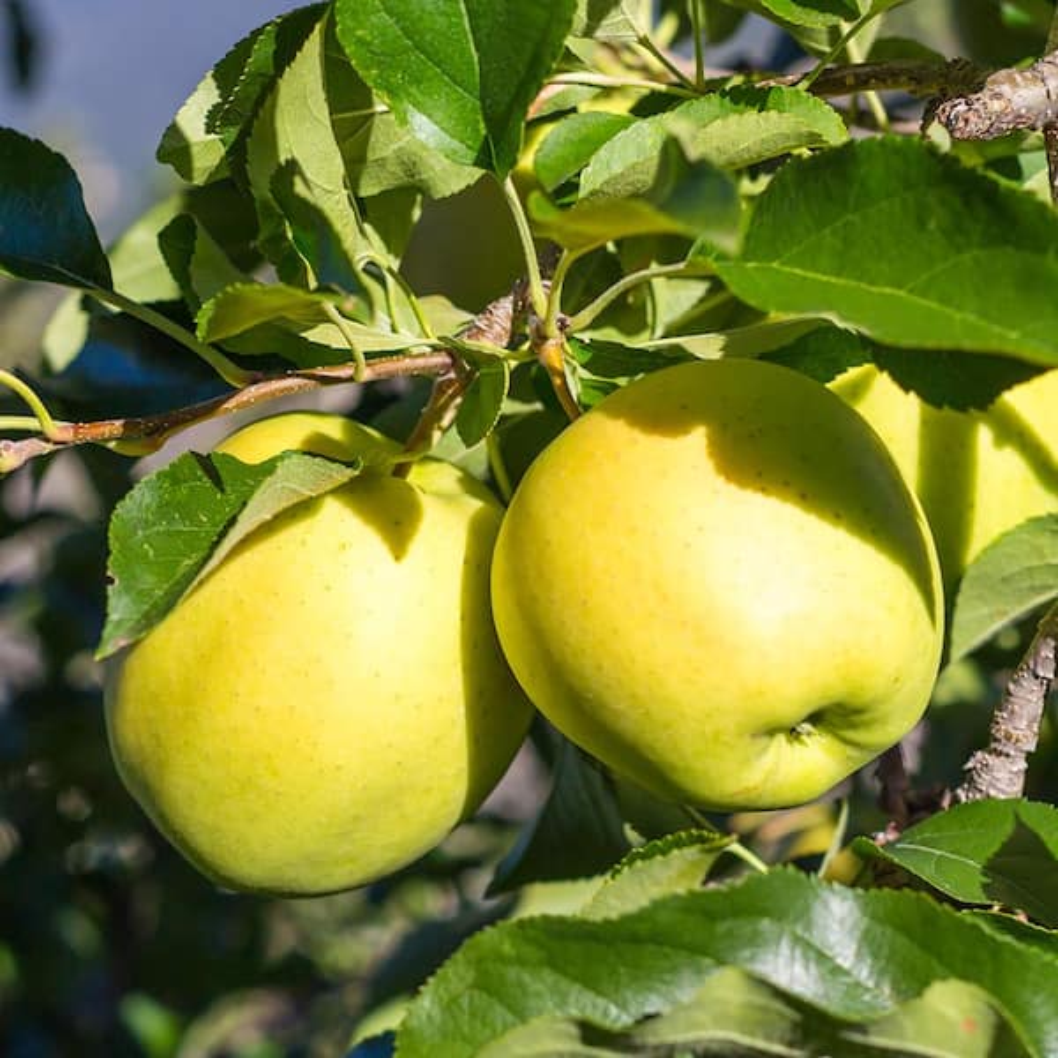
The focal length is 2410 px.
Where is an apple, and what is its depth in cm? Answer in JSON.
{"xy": [325, 679], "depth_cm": 40.0}
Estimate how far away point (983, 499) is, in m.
0.441
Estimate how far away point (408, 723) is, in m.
0.406
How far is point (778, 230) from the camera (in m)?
0.354
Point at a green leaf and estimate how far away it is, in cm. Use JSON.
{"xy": [304, 177], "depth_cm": 38.3}
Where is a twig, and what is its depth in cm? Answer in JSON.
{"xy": [1016, 722], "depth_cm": 41.3}
